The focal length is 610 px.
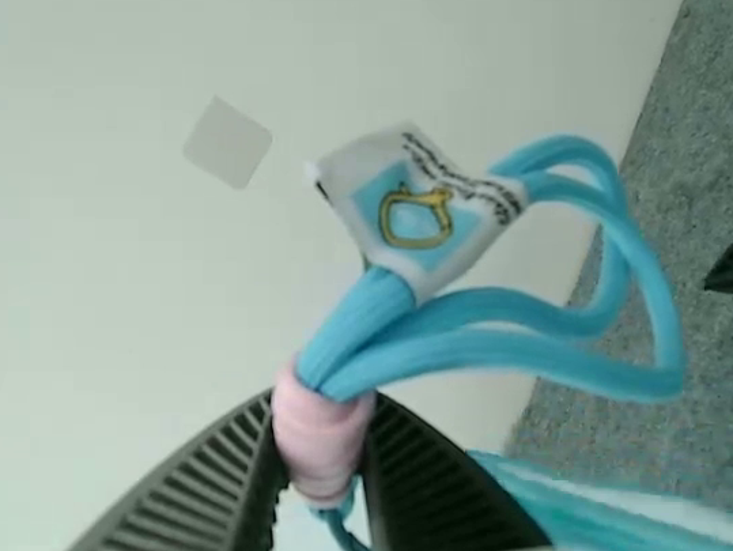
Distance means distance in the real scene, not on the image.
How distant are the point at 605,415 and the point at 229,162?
14.59 inches

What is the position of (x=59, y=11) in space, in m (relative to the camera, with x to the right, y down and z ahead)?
(-0.236, -0.202, 0.473)

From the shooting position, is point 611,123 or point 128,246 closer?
point 128,246

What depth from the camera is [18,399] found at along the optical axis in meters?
0.481

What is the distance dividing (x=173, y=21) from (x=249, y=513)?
1.616 feet

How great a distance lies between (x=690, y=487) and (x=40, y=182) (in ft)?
1.709

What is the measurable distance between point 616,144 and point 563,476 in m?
0.330

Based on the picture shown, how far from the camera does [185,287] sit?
50.8 cm

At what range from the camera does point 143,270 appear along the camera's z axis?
498 millimetres

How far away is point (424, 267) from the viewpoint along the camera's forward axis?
97mm

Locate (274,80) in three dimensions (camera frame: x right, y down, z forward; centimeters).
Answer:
(-7.9, -16.5, 52.4)

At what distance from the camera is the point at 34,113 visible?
0.475 m

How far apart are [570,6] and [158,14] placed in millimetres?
384

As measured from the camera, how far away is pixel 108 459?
49.7cm

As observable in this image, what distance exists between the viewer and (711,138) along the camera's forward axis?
514mm

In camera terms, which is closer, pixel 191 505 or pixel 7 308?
pixel 191 505

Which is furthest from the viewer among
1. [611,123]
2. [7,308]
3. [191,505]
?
[611,123]

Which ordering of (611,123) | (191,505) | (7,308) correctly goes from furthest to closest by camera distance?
(611,123)
(7,308)
(191,505)

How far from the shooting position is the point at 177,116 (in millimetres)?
503

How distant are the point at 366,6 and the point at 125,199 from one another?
10.46 inches

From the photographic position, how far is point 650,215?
0.540 m

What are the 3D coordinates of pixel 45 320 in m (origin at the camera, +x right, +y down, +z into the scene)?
(-0.254, 0.036, 0.483)
